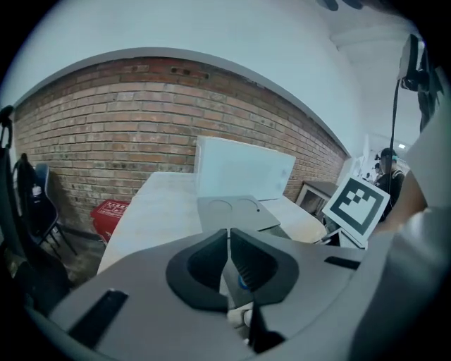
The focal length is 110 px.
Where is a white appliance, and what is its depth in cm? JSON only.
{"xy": [229, 168], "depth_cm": 38.2}
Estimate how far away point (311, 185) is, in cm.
109.9
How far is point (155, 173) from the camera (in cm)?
59.7
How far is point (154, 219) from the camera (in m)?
0.29
